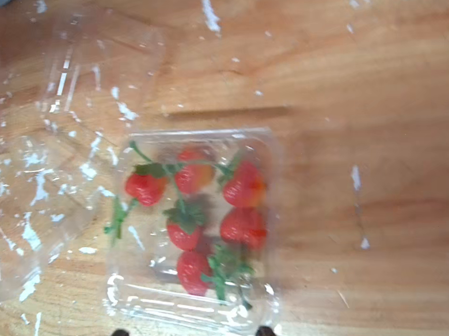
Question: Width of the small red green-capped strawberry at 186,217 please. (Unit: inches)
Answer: Roughly 1 in

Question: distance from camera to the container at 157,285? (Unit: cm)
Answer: Roughly 22 cm

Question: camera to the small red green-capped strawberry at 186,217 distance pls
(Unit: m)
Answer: Roughly 0.21 m

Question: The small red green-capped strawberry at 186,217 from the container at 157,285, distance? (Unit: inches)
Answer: Roughly 2 in

